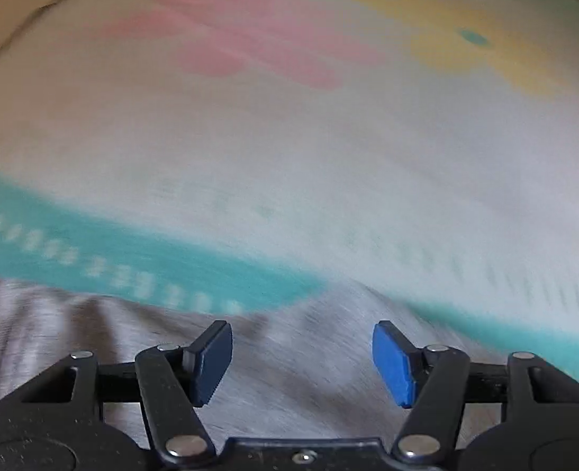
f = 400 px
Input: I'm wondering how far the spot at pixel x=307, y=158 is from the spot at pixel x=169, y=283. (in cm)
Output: Approximately 14.2 centimeters.
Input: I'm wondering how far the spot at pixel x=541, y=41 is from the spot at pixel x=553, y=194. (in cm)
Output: Approximately 40.5 centimeters.
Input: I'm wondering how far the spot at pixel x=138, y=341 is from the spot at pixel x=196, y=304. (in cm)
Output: Approximately 5.0 centimeters.
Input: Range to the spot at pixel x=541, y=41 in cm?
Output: Depth: 53.0 centimeters.
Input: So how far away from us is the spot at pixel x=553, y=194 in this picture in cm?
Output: It's roughly 32.8 centimeters from the lens.
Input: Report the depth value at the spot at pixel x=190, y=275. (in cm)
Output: About 24.0 centimeters from the camera.
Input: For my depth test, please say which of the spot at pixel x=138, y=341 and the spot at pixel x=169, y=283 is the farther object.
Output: It's the spot at pixel x=169, y=283.
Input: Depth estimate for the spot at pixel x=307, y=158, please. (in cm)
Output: Its depth is about 30.3 centimeters.
